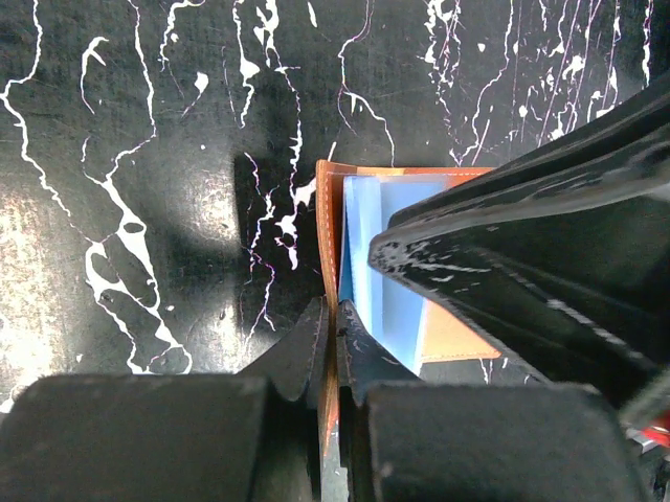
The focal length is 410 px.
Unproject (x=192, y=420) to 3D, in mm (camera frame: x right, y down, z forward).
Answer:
(-11, 13, 31)

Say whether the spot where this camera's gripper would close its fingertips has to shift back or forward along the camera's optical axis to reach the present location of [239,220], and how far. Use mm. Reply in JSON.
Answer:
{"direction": "forward", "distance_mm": 34}

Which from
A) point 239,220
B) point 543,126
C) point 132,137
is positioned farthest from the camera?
point 543,126

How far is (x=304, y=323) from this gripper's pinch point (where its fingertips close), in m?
0.037

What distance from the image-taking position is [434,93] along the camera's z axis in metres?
0.218

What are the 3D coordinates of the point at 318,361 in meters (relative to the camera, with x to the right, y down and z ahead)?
(-0.004, 0.023, 0.088)

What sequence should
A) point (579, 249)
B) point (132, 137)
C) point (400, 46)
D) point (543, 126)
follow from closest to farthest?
point (579, 249)
point (132, 137)
point (400, 46)
point (543, 126)

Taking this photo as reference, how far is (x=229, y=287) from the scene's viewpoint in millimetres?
187

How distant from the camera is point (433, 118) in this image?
0.220 meters

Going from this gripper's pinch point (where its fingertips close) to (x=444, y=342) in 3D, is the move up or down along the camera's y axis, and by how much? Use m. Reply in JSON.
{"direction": "down", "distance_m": 0.032}

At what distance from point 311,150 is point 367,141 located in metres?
0.031

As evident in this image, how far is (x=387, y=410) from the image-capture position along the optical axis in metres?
0.033

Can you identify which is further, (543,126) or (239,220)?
(543,126)

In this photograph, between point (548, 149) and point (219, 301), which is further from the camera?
point (219, 301)

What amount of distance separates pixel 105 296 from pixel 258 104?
4.07 inches

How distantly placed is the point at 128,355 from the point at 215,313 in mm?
39

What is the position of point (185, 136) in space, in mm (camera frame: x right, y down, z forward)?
(-62, -49, 168)

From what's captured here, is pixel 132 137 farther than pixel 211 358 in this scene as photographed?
No

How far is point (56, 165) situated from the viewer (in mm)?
150

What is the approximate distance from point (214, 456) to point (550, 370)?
0.351ft

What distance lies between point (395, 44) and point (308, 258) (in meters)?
0.115

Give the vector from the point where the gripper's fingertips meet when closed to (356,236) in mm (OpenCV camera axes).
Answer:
(9, -26, -7)

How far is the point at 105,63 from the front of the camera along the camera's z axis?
5.94 inches

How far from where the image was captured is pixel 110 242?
0.162 meters

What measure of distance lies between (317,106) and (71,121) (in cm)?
10.0

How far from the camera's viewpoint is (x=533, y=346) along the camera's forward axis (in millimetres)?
115

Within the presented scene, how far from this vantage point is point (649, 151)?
77 mm
